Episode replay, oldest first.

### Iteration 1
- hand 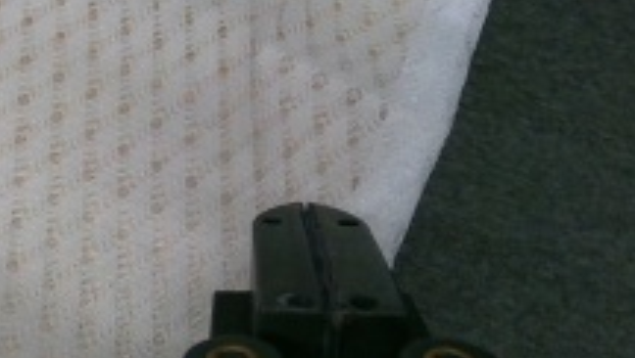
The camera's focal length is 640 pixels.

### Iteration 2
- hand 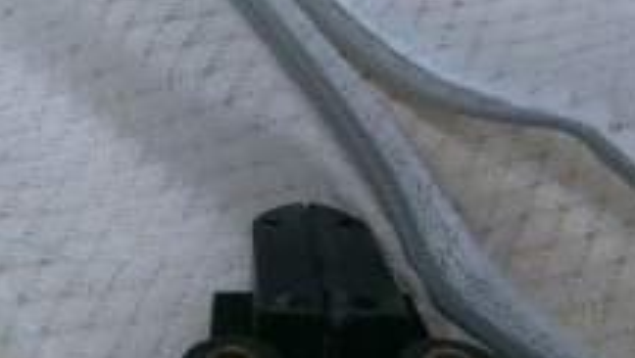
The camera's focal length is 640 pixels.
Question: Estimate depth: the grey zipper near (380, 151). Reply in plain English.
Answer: It's about 4.0 in away.

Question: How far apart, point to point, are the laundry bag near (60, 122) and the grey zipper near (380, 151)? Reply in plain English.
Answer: Approximately 2.1 in.

